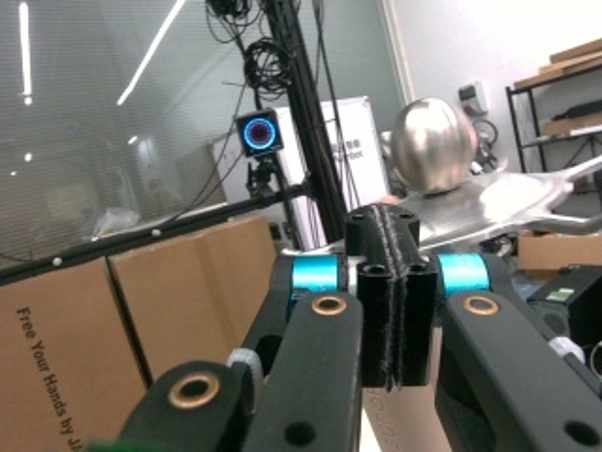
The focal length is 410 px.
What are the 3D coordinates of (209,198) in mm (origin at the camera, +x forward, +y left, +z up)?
(2742, 587, 179)

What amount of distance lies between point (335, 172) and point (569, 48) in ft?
7.421

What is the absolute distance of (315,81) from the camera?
141.7cm

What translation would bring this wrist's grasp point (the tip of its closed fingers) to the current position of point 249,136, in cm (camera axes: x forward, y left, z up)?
(117.5, 17.5, 28.3)

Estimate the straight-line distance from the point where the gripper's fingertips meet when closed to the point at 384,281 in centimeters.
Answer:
2.9

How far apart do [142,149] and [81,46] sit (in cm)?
69.7

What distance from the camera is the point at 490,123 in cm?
309.5

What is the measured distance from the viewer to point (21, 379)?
1.648m

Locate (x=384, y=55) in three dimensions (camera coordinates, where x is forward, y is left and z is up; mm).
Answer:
(3567, -748, 1511)

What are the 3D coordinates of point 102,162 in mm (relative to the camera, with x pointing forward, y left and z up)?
(2660, 1227, 394)

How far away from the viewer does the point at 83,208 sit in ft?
8.540

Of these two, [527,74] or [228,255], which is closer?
[228,255]

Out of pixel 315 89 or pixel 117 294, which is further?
pixel 117 294

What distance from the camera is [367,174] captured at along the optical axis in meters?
2.484

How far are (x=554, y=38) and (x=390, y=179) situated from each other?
4.876 ft

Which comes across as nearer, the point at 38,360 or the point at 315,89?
the point at 315,89

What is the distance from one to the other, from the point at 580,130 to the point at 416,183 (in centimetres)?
304.1

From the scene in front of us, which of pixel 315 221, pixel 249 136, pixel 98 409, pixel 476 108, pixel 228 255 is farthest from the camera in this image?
pixel 476 108

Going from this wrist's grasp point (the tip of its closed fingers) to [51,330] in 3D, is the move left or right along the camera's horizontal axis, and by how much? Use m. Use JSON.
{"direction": "left", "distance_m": 1.003}

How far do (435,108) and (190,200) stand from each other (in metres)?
2.870

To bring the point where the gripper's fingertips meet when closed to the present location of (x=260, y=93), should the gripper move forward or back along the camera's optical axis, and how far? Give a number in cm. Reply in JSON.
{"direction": "forward", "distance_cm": 130.1}

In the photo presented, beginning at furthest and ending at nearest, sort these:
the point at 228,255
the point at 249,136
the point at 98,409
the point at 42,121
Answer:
the point at 42,121
the point at 228,255
the point at 98,409
the point at 249,136

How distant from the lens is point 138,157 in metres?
2.757

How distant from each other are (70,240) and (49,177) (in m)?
0.380

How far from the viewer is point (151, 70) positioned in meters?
2.811

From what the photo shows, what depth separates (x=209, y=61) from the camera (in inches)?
117.95

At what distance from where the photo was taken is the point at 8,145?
2.444 metres
